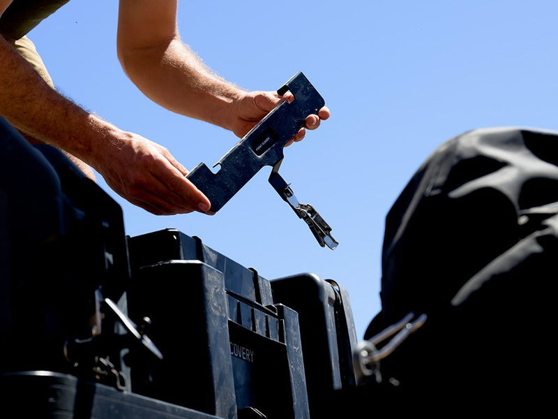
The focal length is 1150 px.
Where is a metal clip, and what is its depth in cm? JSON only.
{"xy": [303, 211], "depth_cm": 164.9}
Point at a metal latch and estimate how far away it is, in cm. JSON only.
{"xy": [267, 154], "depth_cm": 161.4}
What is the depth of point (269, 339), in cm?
140.6
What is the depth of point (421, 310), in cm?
99.3
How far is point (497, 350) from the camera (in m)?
0.970
